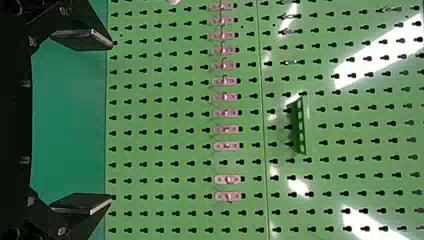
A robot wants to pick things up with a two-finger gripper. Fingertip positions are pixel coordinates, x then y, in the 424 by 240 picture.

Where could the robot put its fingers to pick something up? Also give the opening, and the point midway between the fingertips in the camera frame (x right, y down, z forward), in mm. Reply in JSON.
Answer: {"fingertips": [[292, 127], [315, 125]], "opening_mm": 64, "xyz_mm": [253, 13, 598]}

